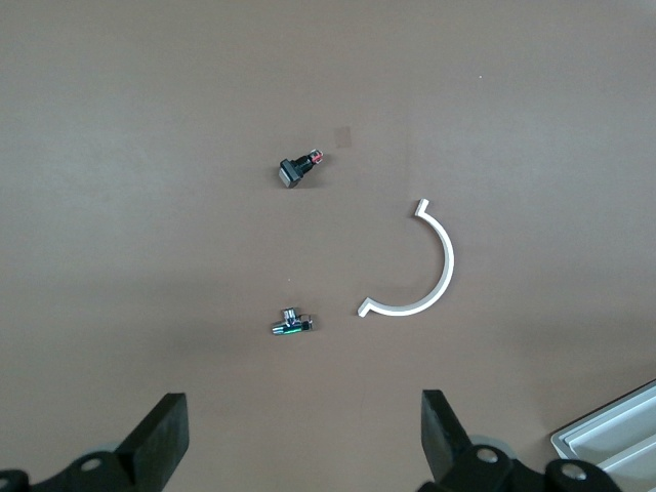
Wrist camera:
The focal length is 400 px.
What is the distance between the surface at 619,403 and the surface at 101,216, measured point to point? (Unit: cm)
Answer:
83.0 centimetres
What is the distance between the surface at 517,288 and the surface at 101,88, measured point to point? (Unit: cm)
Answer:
67.4 centimetres
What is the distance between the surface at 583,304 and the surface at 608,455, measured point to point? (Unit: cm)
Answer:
22.3 centimetres
